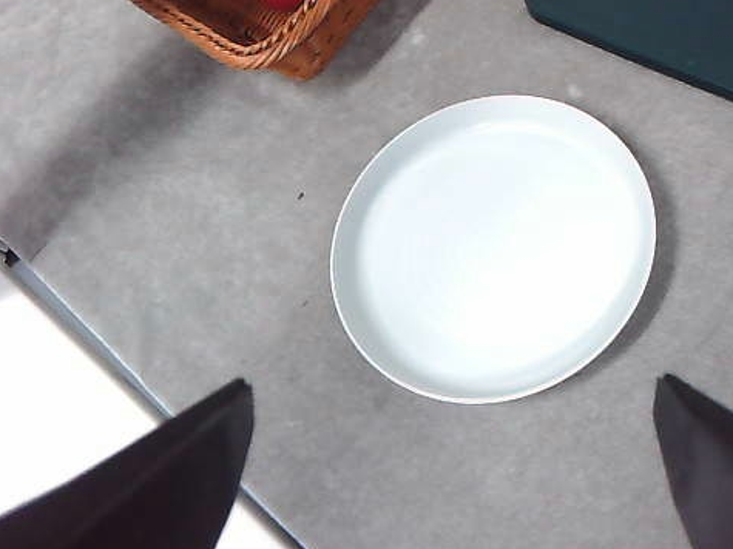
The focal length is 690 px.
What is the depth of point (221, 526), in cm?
11.0
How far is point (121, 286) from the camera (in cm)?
47.7
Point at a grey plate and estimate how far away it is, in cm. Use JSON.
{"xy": [496, 244], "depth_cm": 39.9}
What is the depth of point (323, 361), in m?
0.406
